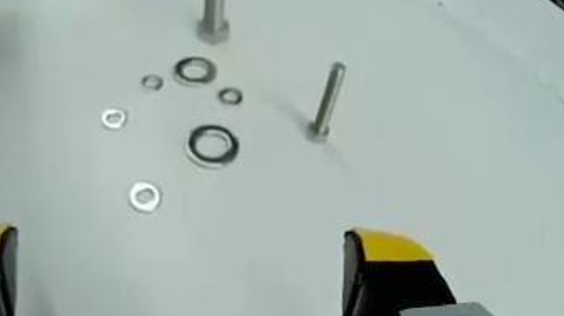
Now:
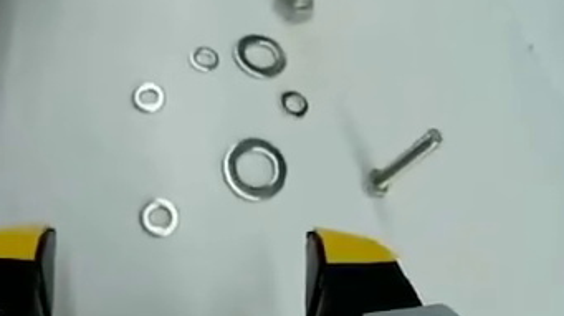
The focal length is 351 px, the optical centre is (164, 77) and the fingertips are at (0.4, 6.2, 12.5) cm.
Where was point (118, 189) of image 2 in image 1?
[106, 185]
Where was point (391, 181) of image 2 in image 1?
[326, 123]
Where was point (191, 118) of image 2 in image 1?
[150, 124]
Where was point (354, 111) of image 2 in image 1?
[282, 90]
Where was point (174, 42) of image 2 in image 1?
[124, 76]
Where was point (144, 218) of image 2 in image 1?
[132, 200]
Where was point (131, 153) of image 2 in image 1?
[110, 158]
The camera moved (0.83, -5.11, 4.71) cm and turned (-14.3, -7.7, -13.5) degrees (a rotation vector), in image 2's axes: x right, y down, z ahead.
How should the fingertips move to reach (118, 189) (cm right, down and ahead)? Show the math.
Same point in image 1: (106, 185)
Lens distortion: small
Without the rotation = (106, 185) rotated by (14.3, 7.7, 13.5) degrees = (143, 84)
Parallax in y = 84 − 189 = -105 px
Pixels from centre = 84 − 77 = 7 px
Depth = (focal length × move down − pixels from centre × move ahead) ÷ parallax = (351 × (-5.11) − 7 × 4.71) ÷ (-105) = (-1793.61 − 32.97) ÷ (-105) = -1826.58 ÷ (-105) = 17.4 cm
Right of the camera ≈ -2.4 cm
Down from the camera ≈ 5.7 cm
From the fingertips = (right, down, depth) − fingertips = (-2.4, 5.7, 17.4) − (0.4, 6.2, 12.5) = (-2.8, -0.5, 4.9) cm
Would closing now pinch that exact spot? no
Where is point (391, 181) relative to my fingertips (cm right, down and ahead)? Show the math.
Same point in image 1: (326, 123)
Lens distortion: too large to triangulate
Estimated depth ≈ 15.9 cm
Right of the camera ≈ 12.6 cm
Down from the camera ≈ 5.7 cm
From the fingertips = (right, down, depth) − fingertips = (12.6, 5.7, 15.9) − (0.4, 6.2, 12.5) = (12.2, -0.5, 3.4) cm
Would closing now pinch that exact spot? no
